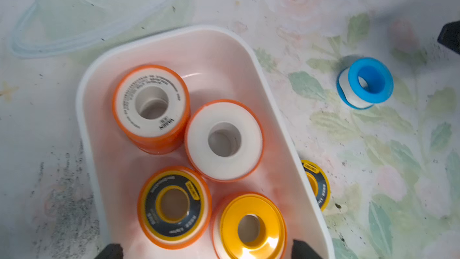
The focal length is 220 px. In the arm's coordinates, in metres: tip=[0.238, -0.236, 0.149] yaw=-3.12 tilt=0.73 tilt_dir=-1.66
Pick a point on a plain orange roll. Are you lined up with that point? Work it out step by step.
Plain orange roll: pixel (225, 140)
Going straight down, the gripper lands at: (194, 213)
Offset right in the picture ≈ 0.030 m
Offset up in the picture ≈ 0.062 m
Picture right, in the arm's axes = (cos(yaw), sin(yaw)) = (cos(-3.12), sin(-3.12)) = (-1.000, -0.022)
Picture up, in the arm's axes = (-sin(yaw), cos(yaw)) = (0.022, -1.000)
Move = offset right × picture right + offset up × picture up = 0.030 × (-1.000, -0.022) + 0.062 × (0.022, -1.000) = (-0.029, -0.063) m
Target = tip + move = (0.238, -0.236) + (-0.029, -0.063) = (0.209, -0.299) m
Length of the move = √((-0.029)² + (-0.063)²) = 0.069 m
Lined up (within 0.02 m)? 0.069 ≥ 0.02, so no
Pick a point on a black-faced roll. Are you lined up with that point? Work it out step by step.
Black-faced roll: pixel (174, 206)
Going straight down, the gripper lands at: (194, 213)
Offset right in the picture ≈ -0.018 m
Offset up in the picture ≈ 0.004 m
Picture right, in the arm's axes = (cos(yaw), sin(yaw)) = (cos(-3.12), sin(-3.12)) = (-1.000, -0.022)
Picture up, in the arm's axes = (-sin(yaw), cos(yaw)) = (0.022, -1.000)
Move = offset right × picture right + offset up × picture up = -0.018 × (-1.000, -0.022) + 0.004 × (0.022, -1.000) = (0.018, -0.004) m
Target = tip + move = (0.238, -0.236) + (0.018, -0.004) = (0.256, -0.240) m
Length of the move = √(0.018² + (-0.004)²) = 0.018 m
Lined up (within 0.02 m)? 0.018 < 0.02, so yes
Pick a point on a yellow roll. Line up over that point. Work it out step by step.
Yellow roll: pixel (249, 236)
Going straight down, the gripper lands at: (194, 213)
Offset right in the picture ≈ 0.053 m
Offset up in the picture ≈ -0.021 m
Picture right, in the arm's axes = (cos(yaw), sin(yaw)) = (cos(-3.12), sin(-3.12)) = (-1.000, -0.022)
Picture up, in the arm's axes = (-sin(yaw), cos(yaw)) = (0.022, -1.000)
Move = offset right × picture right + offset up × picture up = 0.053 × (-1.000, -0.022) + (-0.021) × (0.022, -1.000) = (-0.053, 0.020) m
Target = tip + move = (0.238, -0.236) + (-0.053, 0.020) = (0.185, -0.216) m
Length of the move = √((-0.053)² + 0.020²) = 0.057 m
Already lined up (within 0.02 m)? 0.057 ≥ 0.02, so no
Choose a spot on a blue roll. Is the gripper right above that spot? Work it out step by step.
Blue roll: pixel (370, 80)
Going straight down, the gripper lands at: (194, 213)
Offset right in the picture ≈ 0.217 m
Offset up in the picture ≈ 0.137 m
Picture right, in the arm's axes = (cos(yaw), sin(yaw)) = (cos(-3.12), sin(-3.12)) = (-1.000, -0.022)
Picture up, in the arm's axes = (-sin(yaw), cos(yaw)) = (0.022, -1.000)
Move = offset right × picture right + offset up × picture up = 0.217 × (-1.000, -0.022) + 0.137 × (0.022, -1.000) = (-0.214, -0.142) m
Target = tip + move = (0.238, -0.236) + (-0.214, -0.142) = (0.024, -0.378) m
Length of the move = √((-0.214)² + (-0.142)²) = 0.257 m
Lined up (within 0.02 m)? 0.257 ≥ 0.02, so no
